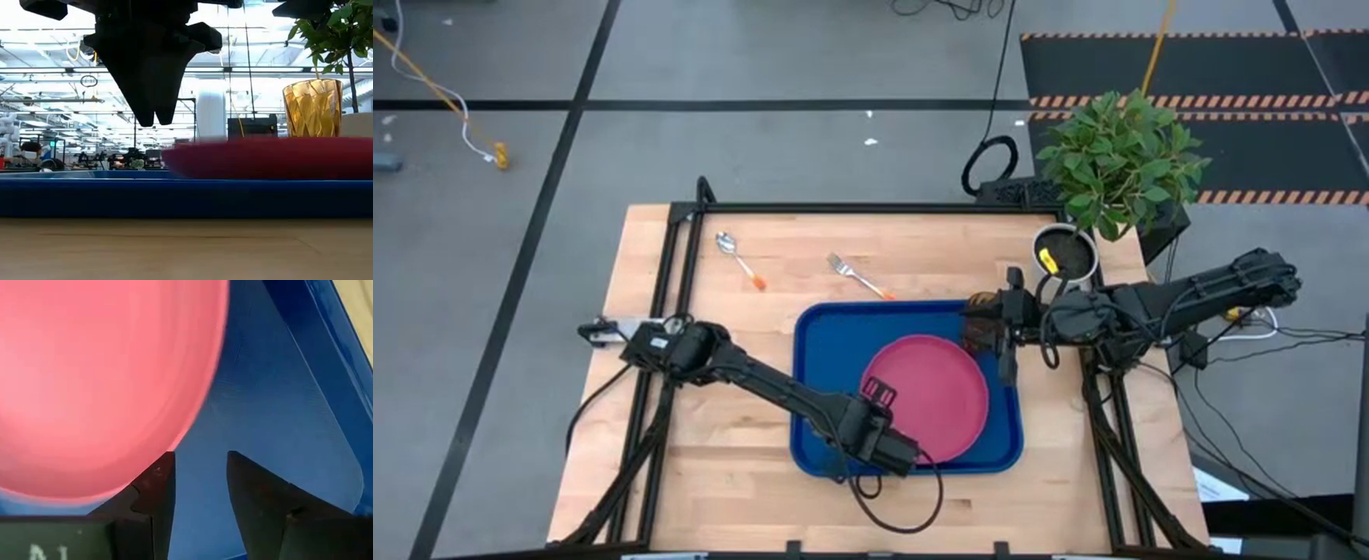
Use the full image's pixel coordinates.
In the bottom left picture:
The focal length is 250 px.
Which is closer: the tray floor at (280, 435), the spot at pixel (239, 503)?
The spot at pixel (239, 503) is in front.
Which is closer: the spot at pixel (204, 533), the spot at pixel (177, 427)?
The spot at pixel (177, 427) is in front.
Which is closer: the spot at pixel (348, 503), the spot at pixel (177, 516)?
The spot at pixel (348, 503) is in front.
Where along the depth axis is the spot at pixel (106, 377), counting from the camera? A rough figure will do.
Maybe 6 in.
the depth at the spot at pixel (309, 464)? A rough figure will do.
Its depth is about 6 in.
